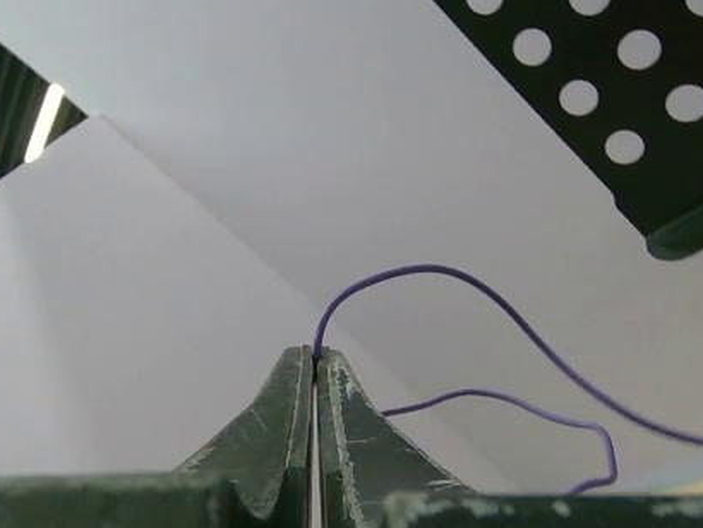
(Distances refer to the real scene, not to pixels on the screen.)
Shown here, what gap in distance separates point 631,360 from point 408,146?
38.6 cm

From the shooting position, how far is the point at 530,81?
433mm

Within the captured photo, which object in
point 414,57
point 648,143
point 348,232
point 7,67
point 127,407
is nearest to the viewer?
point 648,143

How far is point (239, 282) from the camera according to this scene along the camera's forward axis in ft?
3.19

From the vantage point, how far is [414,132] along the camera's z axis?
0.79 m

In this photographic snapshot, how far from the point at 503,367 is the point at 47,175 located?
67.2 centimetres

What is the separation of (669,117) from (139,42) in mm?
693

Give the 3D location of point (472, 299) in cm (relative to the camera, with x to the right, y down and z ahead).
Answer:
(15.9, 4.7, 89.9)

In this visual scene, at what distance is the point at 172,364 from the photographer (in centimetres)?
85.3

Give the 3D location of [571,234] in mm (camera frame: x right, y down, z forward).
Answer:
(252, -34, 785)

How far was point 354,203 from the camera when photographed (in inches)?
34.95

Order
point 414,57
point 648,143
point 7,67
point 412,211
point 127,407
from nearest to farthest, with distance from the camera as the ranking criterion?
point 648,143 < point 414,57 < point 127,407 < point 412,211 < point 7,67

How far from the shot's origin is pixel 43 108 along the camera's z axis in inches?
156.12

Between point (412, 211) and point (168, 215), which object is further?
point (168, 215)

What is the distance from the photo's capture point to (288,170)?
901 mm

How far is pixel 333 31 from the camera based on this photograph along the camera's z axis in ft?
2.50

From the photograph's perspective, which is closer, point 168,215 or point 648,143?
point 648,143

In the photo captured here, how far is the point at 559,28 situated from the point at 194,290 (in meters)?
0.64

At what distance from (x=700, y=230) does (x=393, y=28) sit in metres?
0.42

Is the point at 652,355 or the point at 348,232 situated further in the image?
the point at 348,232

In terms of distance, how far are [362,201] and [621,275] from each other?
325 mm

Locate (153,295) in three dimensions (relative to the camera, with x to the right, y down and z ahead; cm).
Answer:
(-26.3, 4.2, 88.2)

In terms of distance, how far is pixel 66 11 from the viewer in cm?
90.2
